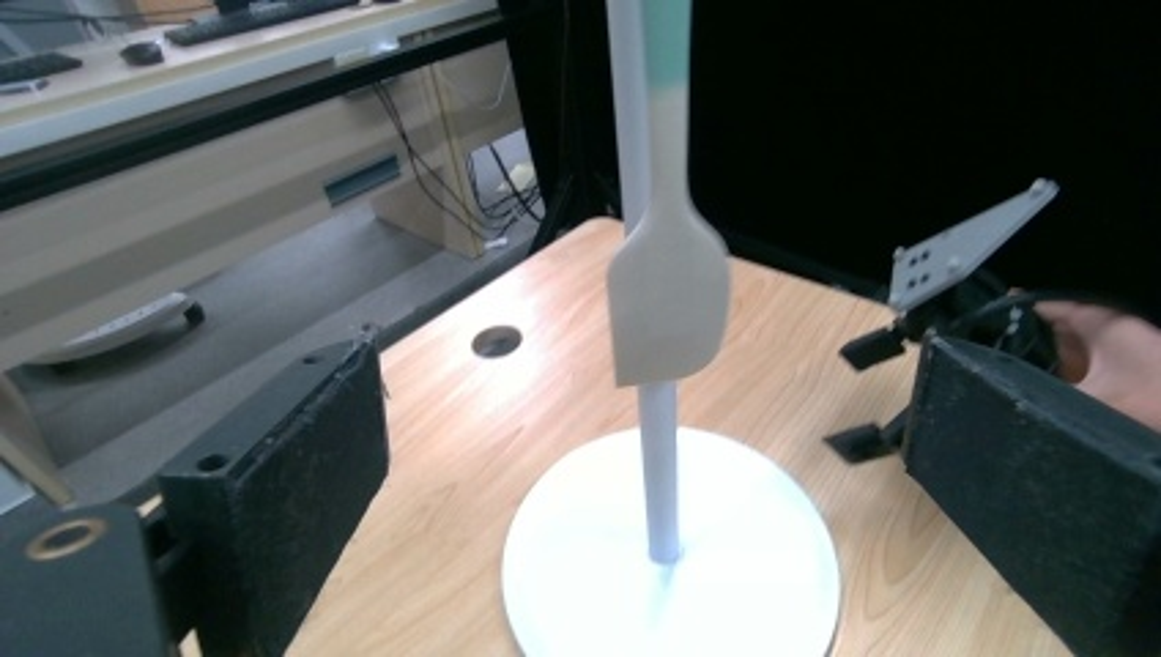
[request] Could you tell me the width of the spatula blade?
[reply] approx. 45 millimetres
[request] Depth estimate for the spatula blade, please.
[reply] approx. 222 millimetres
